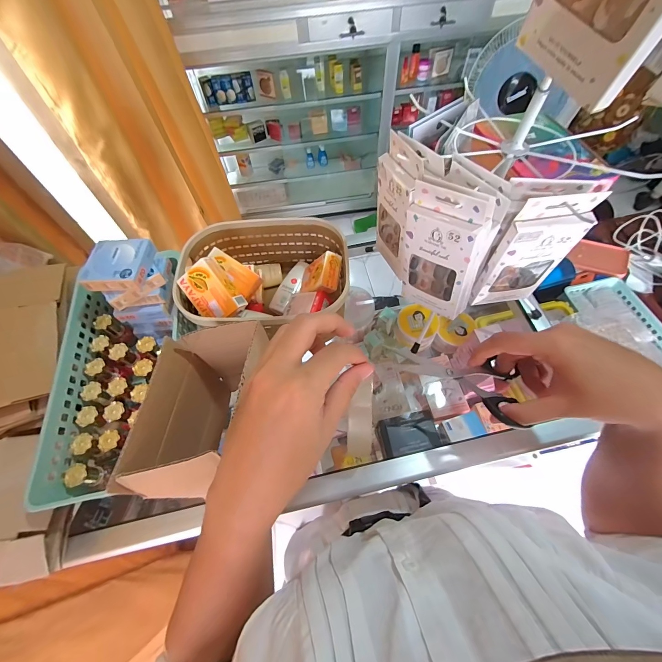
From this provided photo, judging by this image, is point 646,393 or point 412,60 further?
point 412,60

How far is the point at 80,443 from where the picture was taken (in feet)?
1.116

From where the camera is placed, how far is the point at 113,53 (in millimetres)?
743

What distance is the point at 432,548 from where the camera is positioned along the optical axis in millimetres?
246

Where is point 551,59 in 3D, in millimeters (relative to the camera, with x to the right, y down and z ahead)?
(126, -154, 177)

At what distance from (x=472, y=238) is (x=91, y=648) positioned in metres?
0.906

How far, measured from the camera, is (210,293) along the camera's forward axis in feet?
1.234

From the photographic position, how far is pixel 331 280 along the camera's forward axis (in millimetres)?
418

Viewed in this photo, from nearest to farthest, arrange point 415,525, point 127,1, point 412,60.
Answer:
1. point 415,525
2. point 127,1
3. point 412,60

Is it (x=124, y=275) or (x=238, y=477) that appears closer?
(x=238, y=477)

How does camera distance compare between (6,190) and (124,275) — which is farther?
(6,190)

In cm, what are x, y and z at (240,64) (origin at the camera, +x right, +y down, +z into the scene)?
(-39.1, -115.7, 134.9)

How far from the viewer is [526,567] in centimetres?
21.2

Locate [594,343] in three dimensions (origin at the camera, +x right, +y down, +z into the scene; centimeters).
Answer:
(22.0, 1.1, 26.0)

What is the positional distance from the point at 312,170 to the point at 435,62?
0.743m

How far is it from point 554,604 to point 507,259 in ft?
0.858

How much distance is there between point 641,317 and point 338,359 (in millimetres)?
763

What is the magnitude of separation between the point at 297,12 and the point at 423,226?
4.807ft

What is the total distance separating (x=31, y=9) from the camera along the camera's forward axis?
0.590m

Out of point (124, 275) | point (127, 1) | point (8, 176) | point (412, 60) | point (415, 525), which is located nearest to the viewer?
point (415, 525)

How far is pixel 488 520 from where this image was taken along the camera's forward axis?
0.248 m

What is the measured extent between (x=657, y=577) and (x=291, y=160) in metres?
1.871

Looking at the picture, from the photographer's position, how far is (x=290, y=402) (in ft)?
0.630
